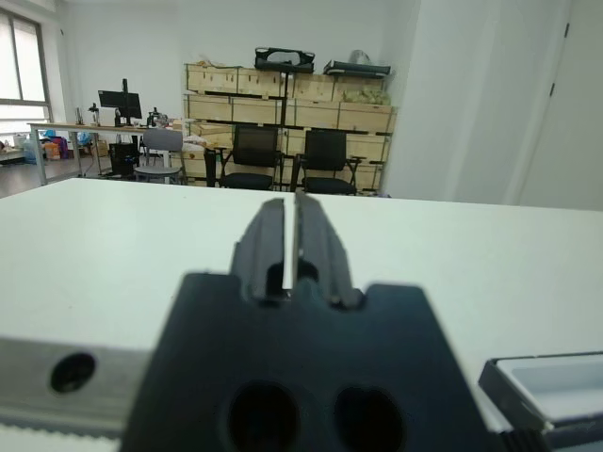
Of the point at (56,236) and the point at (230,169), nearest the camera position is the point at (56,236).
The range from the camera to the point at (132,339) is 0.2 meters.
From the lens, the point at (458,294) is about 0.3 meters away.
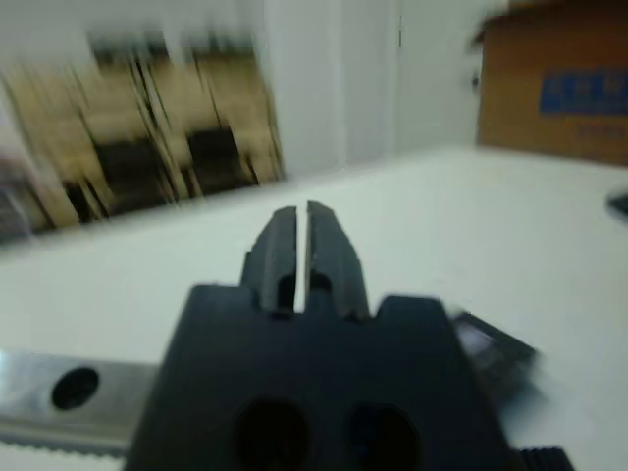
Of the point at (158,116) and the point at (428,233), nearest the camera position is the point at (428,233).
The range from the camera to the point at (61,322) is 0.3 meters.
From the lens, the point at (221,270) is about 0.4 meters away.
